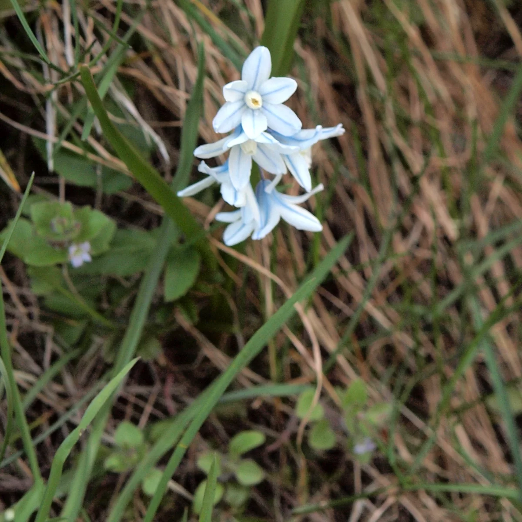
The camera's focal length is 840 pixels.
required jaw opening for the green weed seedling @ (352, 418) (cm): 2.1
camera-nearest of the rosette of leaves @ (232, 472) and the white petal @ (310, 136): white petal
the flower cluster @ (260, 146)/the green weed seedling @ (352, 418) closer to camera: flower cluster
